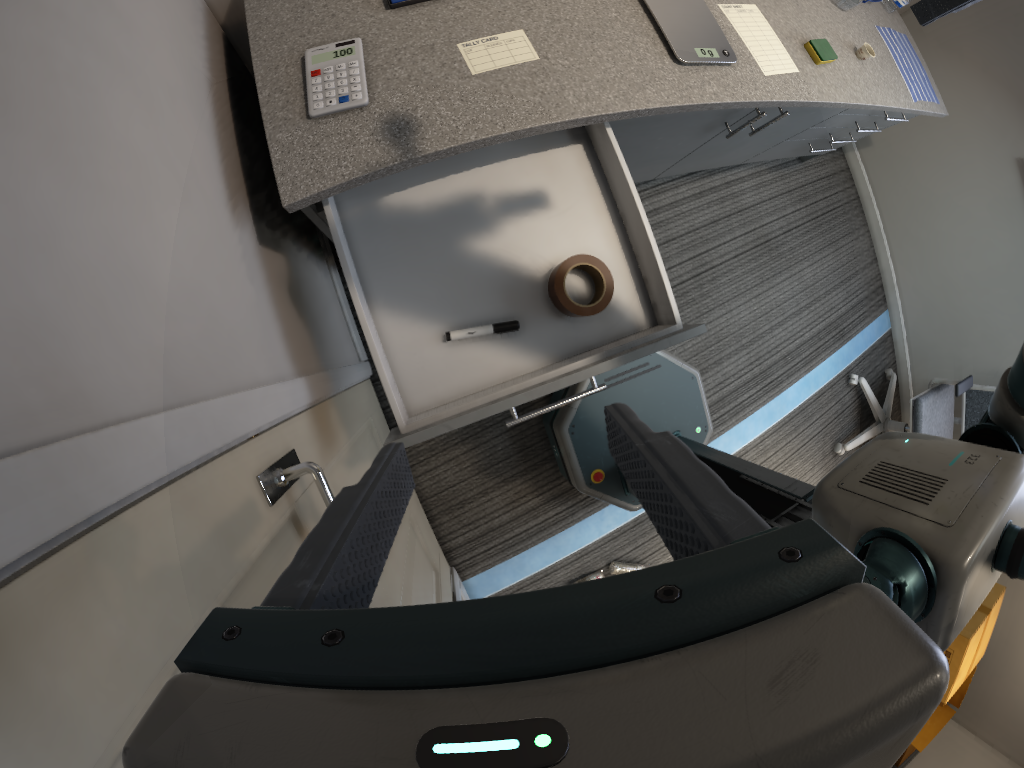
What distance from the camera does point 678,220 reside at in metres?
1.662

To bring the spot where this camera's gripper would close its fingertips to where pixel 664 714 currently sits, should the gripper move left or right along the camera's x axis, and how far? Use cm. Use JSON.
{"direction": "right", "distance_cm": 2.1}

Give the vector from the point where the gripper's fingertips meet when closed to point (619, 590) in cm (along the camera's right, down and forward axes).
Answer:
(2.1, 0.5, -13.8)

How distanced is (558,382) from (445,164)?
465 millimetres

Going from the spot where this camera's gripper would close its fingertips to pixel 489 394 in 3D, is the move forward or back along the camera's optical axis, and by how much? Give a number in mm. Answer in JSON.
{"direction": "forward", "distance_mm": 541}

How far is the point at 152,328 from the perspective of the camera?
0.328 metres

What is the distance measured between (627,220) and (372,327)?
0.529m

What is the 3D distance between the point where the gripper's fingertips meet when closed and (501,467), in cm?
144.4

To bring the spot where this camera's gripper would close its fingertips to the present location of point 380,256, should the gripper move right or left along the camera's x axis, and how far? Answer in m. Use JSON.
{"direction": "left", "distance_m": 0.239}

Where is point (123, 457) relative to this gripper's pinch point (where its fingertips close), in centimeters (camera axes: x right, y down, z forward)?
(-27.6, 2.3, 2.3)

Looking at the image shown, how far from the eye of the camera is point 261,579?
1.290ft

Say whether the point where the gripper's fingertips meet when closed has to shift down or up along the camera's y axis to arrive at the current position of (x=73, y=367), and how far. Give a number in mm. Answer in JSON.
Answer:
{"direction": "up", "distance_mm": 42}

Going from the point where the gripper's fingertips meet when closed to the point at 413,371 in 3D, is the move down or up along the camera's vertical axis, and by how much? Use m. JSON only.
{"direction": "up", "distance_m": 0.053}

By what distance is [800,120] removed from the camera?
1.011 m

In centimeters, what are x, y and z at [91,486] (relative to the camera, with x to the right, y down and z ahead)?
(-26.9, 6.6, 18.8)

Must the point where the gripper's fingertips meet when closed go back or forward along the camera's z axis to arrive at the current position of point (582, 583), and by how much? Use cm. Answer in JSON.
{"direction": "back", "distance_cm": 13.4}

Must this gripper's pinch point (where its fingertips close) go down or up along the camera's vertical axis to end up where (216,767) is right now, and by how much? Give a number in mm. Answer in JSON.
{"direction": "down", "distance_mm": 23}

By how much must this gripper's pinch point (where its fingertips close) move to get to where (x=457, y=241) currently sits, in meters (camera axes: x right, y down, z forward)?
(-0.098, -0.293, 0.583)

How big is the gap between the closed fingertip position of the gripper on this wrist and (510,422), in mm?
588

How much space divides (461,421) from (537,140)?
1.866 ft
